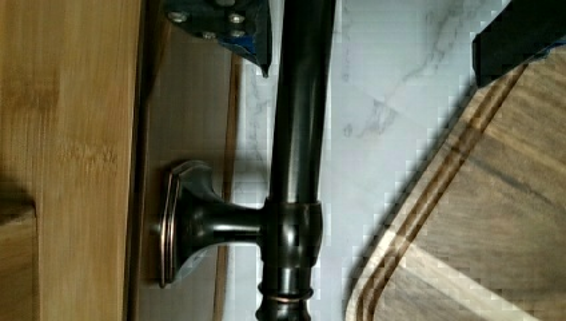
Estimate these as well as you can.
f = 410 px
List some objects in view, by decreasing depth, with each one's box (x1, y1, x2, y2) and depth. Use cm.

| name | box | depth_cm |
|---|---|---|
| wooden cutting board | [346, 49, 566, 321] | 22.8 |
| dark bronze bar handle | [160, 0, 335, 321] | 17.1 |
| wooden cutting board | [0, 0, 146, 321] | 13.4 |

